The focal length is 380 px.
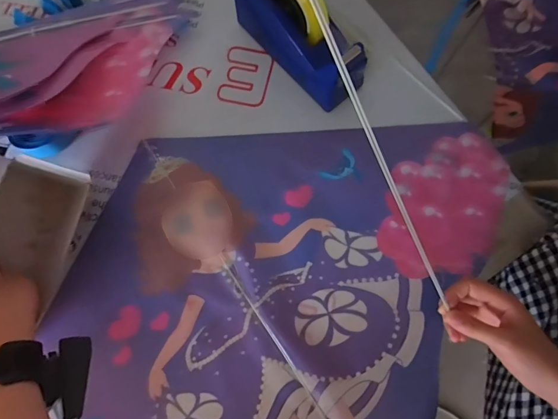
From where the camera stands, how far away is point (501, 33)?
60.9cm

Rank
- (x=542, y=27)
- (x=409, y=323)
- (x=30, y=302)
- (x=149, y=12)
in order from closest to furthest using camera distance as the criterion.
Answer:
(x=30, y=302) → (x=409, y=323) → (x=149, y=12) → (x=542, y=27)

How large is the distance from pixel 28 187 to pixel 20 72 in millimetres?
141

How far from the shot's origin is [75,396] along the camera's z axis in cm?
35.3

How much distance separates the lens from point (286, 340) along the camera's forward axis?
45.8cm

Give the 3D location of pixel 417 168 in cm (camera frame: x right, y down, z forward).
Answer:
(18.9, -5.7, 49.9)

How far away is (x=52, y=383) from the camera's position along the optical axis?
350 mm

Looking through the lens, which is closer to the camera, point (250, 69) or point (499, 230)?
point (499, 230)

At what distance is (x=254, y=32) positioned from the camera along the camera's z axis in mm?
517

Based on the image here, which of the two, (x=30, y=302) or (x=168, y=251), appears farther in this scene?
(x=168, y=251)

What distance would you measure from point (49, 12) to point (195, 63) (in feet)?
0.76

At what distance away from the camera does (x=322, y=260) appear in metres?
0.48

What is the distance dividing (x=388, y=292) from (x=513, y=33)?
0.51m

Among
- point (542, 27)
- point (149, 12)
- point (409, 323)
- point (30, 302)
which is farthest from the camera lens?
point (542, 27)

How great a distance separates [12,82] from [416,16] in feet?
4.22

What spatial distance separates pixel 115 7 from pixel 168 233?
340mm

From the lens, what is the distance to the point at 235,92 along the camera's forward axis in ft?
1.75

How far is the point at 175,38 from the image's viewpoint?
0.56 meters

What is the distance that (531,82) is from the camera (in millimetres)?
589

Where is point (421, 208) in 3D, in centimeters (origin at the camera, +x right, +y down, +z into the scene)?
(19.0, -0.2, 49.1)

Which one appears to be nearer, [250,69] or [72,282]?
[72,282]

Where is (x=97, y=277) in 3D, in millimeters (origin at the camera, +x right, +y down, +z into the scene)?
(-225, 82, 489)

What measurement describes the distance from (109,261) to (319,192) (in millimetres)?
281
